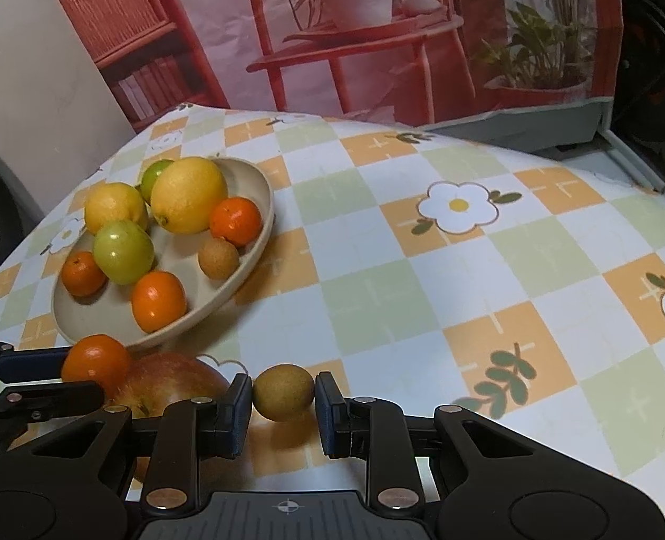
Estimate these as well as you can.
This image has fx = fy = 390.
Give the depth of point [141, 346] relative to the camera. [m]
0.207
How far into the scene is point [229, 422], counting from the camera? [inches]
3.9
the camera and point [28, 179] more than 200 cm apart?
no
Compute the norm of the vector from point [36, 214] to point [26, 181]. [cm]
14.7
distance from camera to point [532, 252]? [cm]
22.3
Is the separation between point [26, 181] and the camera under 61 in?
yes
